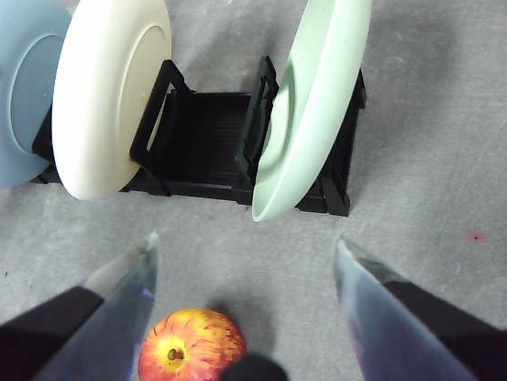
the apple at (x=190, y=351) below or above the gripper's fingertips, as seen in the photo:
below
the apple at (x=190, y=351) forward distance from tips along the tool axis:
9.5 centimetres
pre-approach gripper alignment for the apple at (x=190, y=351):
3.7 centimetres to the left, 13.8 centimetres down
